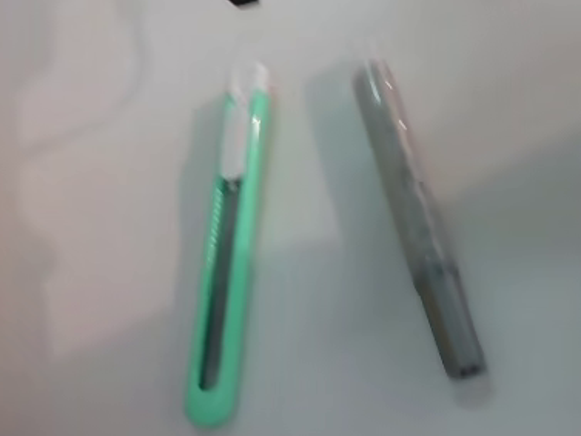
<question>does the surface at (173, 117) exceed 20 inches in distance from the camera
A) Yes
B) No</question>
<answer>B) No</answer>
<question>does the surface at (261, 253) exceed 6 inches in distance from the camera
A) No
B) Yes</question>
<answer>B) Yes</answer>
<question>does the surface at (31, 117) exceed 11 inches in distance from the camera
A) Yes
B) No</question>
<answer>A) Yes</answer>
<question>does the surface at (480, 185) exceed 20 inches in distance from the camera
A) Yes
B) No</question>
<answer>B) No</answer>
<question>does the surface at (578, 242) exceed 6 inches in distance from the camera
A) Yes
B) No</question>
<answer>A) Yes</answer>
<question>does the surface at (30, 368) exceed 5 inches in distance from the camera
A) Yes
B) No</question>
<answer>A) Yes</answer>
